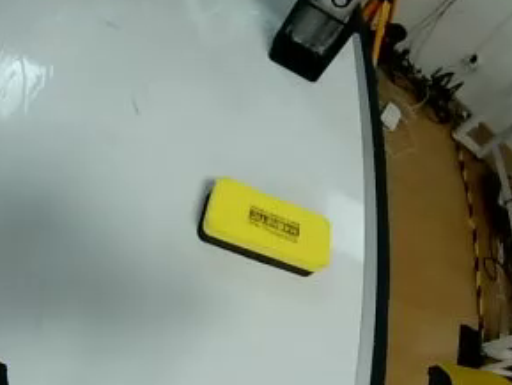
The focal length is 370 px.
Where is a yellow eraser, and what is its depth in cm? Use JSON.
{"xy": [250, 222], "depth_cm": 28.9}
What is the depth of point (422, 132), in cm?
206.7
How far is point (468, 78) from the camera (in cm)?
234.7
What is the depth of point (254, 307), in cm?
28.6
